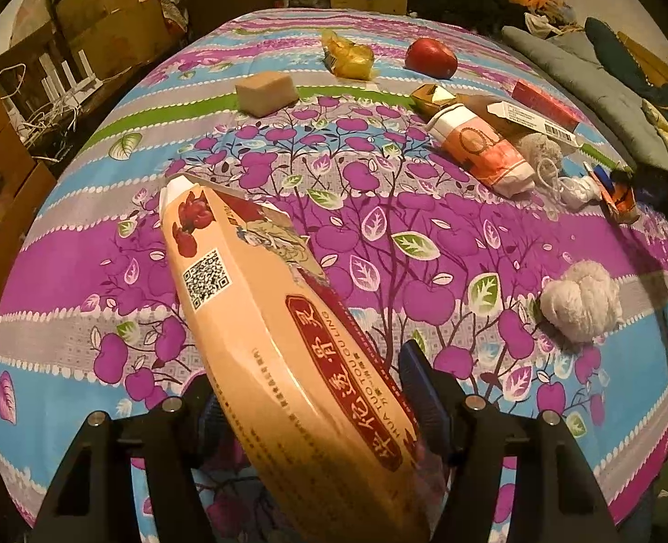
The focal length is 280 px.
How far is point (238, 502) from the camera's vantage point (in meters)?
0.080

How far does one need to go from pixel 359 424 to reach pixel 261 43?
582 millimetres

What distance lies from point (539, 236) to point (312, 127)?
200 mm

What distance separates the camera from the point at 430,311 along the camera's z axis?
0.425 ft

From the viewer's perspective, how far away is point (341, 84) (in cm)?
26.7

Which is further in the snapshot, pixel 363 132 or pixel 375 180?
pixel 363 132

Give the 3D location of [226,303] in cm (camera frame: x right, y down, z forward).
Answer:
(-2.9, 0.9, 7.2)

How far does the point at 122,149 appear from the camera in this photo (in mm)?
205

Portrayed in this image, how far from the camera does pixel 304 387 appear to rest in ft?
0.211

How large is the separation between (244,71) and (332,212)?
0.298 m

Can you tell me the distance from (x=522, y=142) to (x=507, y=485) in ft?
0.842

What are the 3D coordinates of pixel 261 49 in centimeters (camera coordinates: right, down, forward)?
(-12.0, -38.4, 35.8)

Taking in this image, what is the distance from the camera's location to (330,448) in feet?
0.193

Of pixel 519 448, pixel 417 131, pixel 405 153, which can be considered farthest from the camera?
pixel 417 131

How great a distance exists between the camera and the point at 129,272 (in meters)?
0.133

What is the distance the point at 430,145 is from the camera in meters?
0.212

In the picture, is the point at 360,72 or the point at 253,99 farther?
the point at 360,72

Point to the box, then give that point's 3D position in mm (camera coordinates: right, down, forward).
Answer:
(271,338), at (-16, 17, 68)
